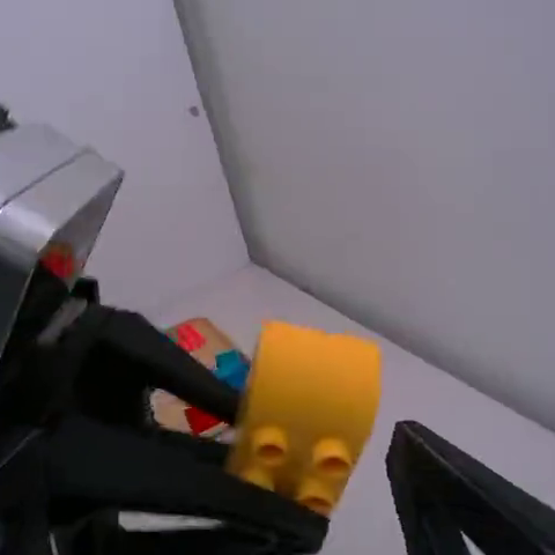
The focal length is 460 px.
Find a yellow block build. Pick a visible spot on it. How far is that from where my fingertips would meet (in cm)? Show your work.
Where the fingertips would meet: at (219, 449), depth ≈ 9.5 cm
Yellow block build: at (311, 398), depth ≈ 11.2 cm
Ahead = object depth - fingertip depth = 11.2 - 9.5 = 1.7 cm
Right of the fingertips ≈ 2.3 cm
Down from the fingertips ≈ -0.6 cm
Total distance = √(ahead² + right² + down²) = √(1.7² + 2.3² + (-0.6)²) = 2.9 cm
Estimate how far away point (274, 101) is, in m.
0.62
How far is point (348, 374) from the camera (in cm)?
11.4
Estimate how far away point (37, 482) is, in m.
0.09
